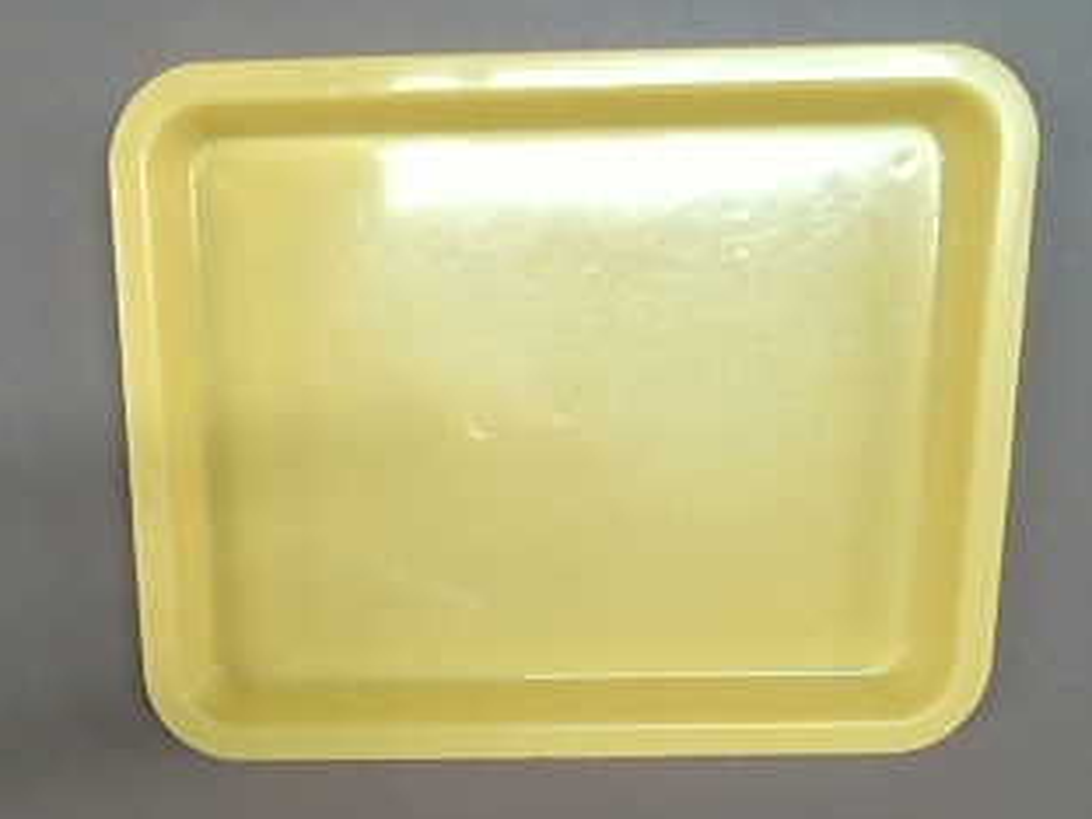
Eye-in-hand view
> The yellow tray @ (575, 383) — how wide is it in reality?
33.1 centimetres
